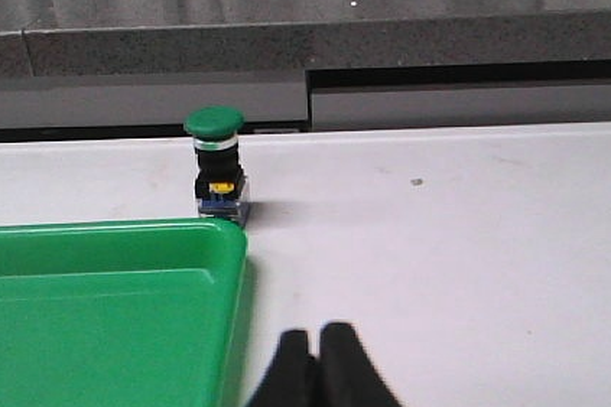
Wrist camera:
Query: Would the hand remain short of the green button following a 80 cm forward move along its axis?
Result: no
Query: How far to the left or right of where the gripper is pointing is the green tray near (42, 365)? Use cm. Roughly is fine.
Result: left by 14 cm
Query: What's the horizontal offset of the green button from the tool tip in this view? Use cm. Roughly is fine.
Result: left by 7 cm
Query: i need the depth for the green tray
Use cm. Roughly is fine.
Result: about 37 cm
